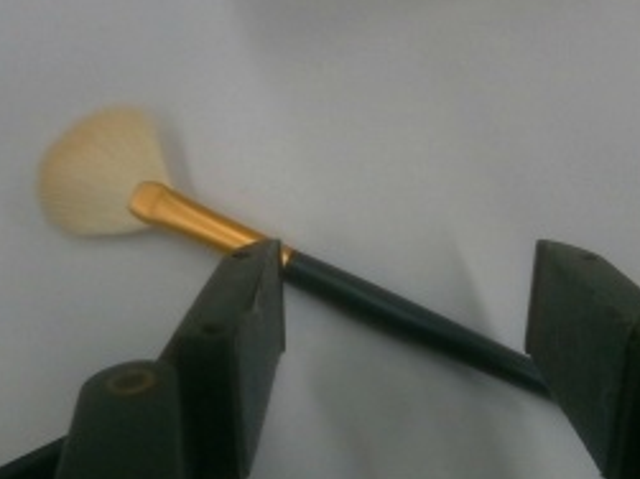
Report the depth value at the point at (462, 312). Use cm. Around 12.7 cm.
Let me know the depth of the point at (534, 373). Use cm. Around 12.1 cm.
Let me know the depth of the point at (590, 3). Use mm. Around 146 mm.
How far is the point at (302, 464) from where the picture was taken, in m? Around 0.118 m.
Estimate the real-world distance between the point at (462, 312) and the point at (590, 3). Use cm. Around 9.2 cm.
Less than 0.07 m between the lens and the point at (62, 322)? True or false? False.
